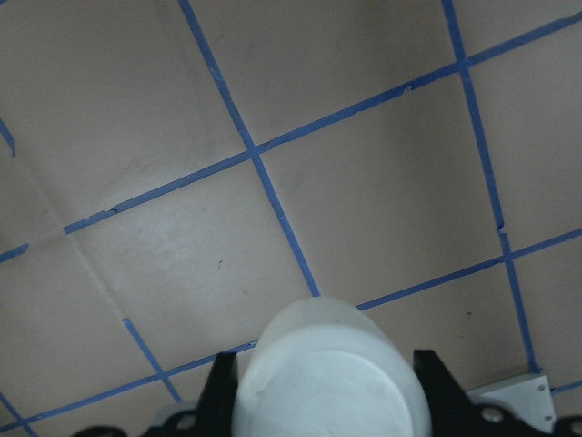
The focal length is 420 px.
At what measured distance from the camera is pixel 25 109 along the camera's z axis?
0.455 metres

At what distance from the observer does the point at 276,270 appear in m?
0.528

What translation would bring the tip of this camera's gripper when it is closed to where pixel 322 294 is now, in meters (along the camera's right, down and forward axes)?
(0.026, 0.039, 0.381)

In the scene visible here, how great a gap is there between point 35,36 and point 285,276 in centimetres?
37.6

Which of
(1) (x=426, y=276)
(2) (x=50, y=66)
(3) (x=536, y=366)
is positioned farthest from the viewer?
(3) (x=536, y=366)

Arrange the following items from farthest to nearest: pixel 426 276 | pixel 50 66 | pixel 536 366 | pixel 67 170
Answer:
pixel 536 366, pixel 426 276, pixel 67 170, pixel 50 66

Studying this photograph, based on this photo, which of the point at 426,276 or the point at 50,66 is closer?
the point at 50,66

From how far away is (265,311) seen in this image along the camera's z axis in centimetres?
55.1

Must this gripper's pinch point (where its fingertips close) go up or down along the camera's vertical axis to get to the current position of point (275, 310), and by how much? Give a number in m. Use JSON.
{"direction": "down", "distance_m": 0.062}

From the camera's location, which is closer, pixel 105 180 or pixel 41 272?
pixel 105 180

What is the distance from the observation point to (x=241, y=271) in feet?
1.736

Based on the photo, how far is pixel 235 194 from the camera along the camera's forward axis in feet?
1.609

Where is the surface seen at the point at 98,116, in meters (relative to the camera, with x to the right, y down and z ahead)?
(-0.210, -0.111, 0.458)

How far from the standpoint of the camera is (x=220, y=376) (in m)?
0.134

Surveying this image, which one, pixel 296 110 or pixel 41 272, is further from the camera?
pixel 41 272

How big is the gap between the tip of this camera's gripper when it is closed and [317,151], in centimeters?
33.8

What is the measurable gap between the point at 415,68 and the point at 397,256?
217mm

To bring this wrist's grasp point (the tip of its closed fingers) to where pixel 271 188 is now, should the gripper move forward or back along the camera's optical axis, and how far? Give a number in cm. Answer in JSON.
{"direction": "forward", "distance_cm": 32.8}

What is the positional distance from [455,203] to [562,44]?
0.632 feet

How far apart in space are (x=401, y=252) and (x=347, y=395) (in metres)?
0.405

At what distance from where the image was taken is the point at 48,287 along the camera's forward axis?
539 mm

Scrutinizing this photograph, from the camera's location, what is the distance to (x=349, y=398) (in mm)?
130

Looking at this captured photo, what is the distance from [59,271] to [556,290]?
630 millimetres

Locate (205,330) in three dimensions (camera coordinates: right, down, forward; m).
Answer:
(-0.117, 0.149, 0.563)

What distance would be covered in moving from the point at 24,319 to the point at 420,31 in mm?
596

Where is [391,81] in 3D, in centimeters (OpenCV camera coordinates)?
(10.3, -14.3, 44.3)

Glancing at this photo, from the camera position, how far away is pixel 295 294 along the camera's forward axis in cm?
54.1
